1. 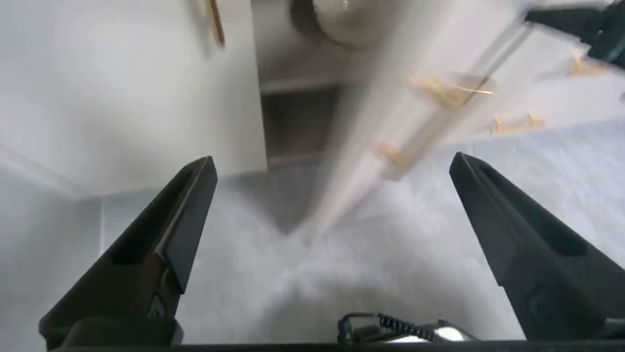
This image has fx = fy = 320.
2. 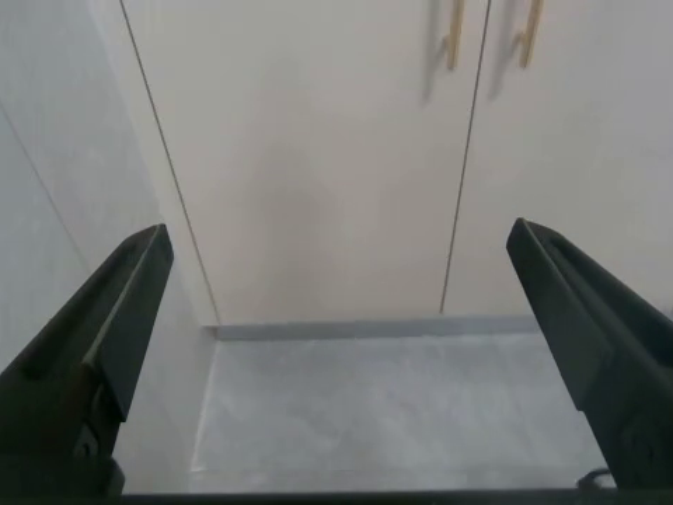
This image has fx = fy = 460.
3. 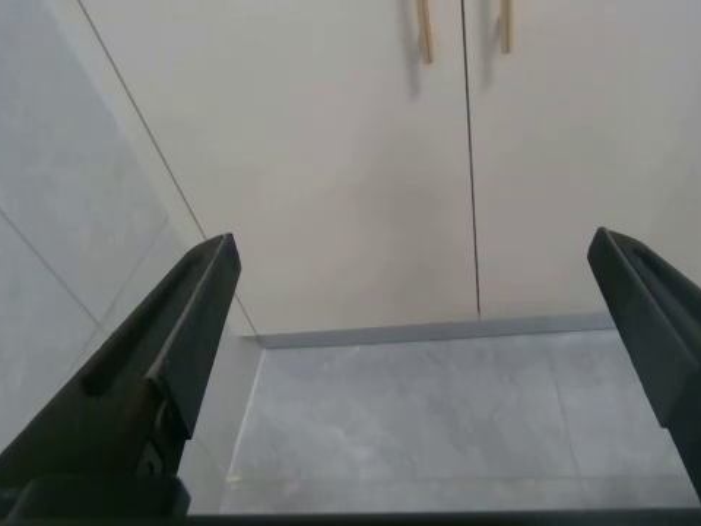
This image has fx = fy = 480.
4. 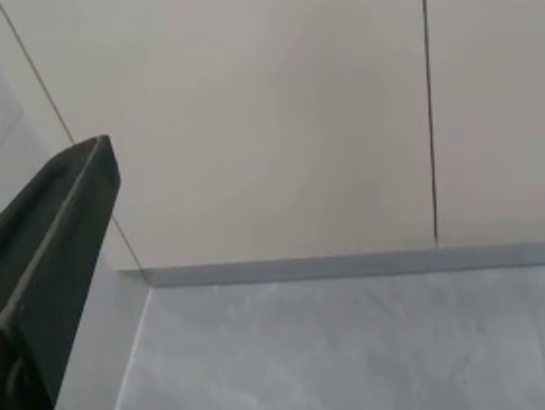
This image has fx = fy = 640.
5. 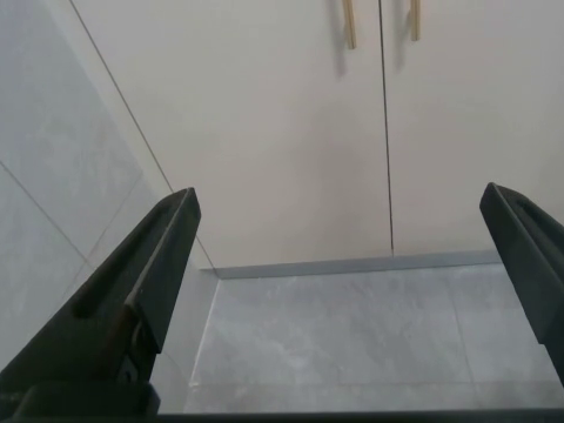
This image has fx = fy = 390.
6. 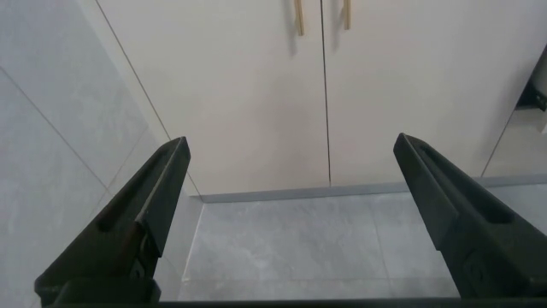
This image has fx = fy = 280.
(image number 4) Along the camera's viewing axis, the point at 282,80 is 638mm out.
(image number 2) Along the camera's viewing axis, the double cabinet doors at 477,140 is 614mm out.
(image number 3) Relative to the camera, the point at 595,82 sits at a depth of 516mm.
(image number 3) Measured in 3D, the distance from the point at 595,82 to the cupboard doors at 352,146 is 294mm.
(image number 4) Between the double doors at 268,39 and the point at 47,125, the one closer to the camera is the double doors at 268,39.
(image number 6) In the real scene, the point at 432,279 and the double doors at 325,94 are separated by 534mm, point to point.
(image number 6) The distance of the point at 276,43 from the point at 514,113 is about 566mm.
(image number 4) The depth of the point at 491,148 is 680mm.
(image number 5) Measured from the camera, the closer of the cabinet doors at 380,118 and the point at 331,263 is the cabinet doors at 380,118.
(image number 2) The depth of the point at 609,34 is 535mm.
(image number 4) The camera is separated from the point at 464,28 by 579mm.
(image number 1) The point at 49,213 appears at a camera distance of 611mm.
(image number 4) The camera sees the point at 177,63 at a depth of 632mm.
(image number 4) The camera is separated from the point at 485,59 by 601mm.
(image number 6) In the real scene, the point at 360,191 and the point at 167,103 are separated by 627mm, point to point.
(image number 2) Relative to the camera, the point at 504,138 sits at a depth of 613mm.
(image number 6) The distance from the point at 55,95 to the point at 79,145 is 91mm.
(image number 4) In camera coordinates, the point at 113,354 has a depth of 859mm.
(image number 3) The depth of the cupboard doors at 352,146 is 600mm.
